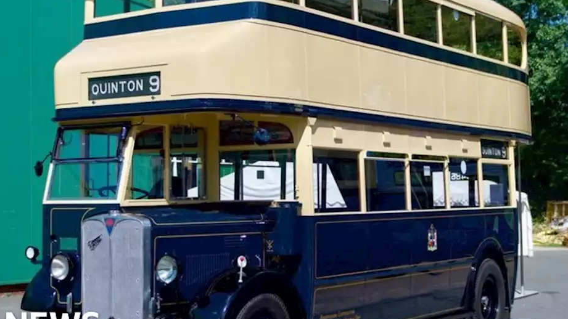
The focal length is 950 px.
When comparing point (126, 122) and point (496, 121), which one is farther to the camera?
point (496, 121)

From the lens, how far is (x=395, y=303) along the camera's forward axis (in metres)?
10.4

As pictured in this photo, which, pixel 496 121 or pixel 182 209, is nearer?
pixel 182 209

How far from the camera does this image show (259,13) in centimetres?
861

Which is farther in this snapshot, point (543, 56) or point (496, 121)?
point (543, 56)

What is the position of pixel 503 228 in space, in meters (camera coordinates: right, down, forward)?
(3.01, 0.95, 13.04)

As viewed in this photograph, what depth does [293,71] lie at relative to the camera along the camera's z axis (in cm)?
893

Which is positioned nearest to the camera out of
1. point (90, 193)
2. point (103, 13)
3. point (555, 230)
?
point (90, 193)

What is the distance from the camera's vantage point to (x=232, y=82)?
839cm

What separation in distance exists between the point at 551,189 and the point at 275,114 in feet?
115

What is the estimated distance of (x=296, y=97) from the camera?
8944 millimetres

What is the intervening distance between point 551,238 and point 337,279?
26.5 metres

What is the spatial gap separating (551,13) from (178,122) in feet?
111

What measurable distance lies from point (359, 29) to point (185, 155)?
2.32 metres

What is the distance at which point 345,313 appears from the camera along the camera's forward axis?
31.1 ft

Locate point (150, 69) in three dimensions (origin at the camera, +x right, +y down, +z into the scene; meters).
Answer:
(-1.21, -0.81, 8.53)

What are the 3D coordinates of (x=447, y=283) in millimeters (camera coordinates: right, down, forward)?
(1981, 1507, 11527)

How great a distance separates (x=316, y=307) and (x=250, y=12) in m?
2.86

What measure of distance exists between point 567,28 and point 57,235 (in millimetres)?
34151

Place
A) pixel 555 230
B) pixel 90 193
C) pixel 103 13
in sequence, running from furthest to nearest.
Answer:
pixel 555 230 > pixel 103 13 > pixel 90 193

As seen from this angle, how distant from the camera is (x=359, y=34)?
9.91 m

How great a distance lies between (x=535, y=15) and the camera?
4058 centimetres

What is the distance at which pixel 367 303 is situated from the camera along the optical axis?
986cm
